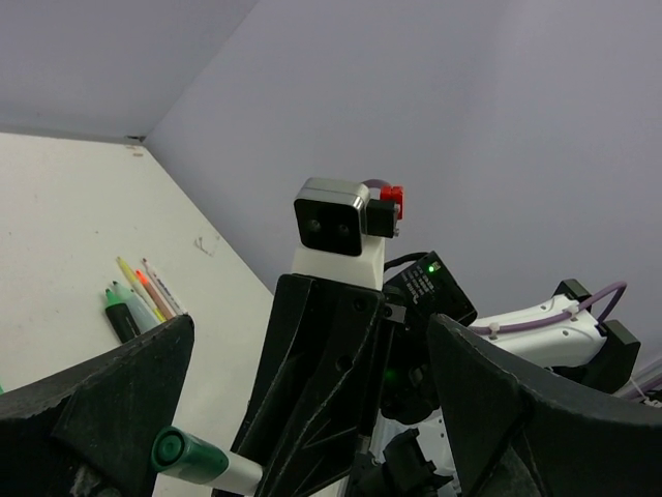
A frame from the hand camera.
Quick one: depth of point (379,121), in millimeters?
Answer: 783 mm or so.
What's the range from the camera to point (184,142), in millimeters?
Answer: The depth is 881 mm.
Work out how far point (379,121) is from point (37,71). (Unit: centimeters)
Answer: I'd say 55.2 cm.
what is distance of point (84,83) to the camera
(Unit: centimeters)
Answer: 64.4 cm.
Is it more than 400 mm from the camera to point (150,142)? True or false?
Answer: true
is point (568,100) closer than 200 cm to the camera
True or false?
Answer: true
